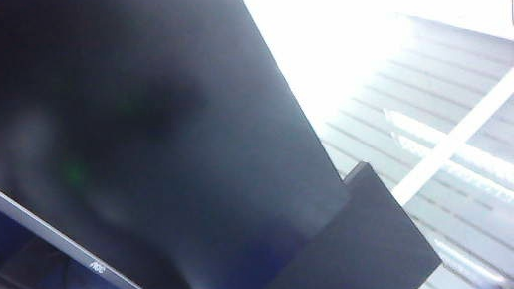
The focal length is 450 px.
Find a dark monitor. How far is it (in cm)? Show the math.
Location: (112, 91)
Endpoints: (39, 221), (256, 27)
Size in the image = sqrt((256 - 39)^2 + (221 - 27)^2) = 291 px
Actual size: about 34.8 cm
Distance = focal length * actual size / size in the image = 450 * 34.8 / 291 = 53.8 cm
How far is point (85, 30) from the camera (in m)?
0.46
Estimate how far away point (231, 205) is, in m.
0.66
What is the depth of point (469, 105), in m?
1.30
